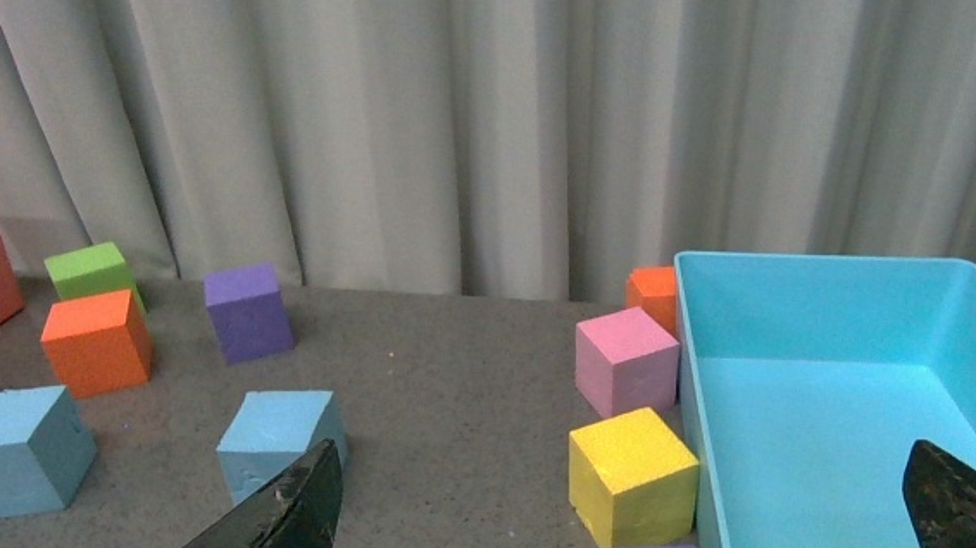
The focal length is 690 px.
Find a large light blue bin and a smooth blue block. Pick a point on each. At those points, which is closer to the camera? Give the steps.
Large light blue bin: pixel (825, 361), depth ≈ 60.1 cm
Smooth blue block: pixel (47, 450), depth ≈ 44.8 cm
Comparison: 44.8 < 60.1
Closer: smooth blue block
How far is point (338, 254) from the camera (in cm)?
71.8
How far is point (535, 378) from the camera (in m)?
0.587
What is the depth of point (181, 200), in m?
0.690
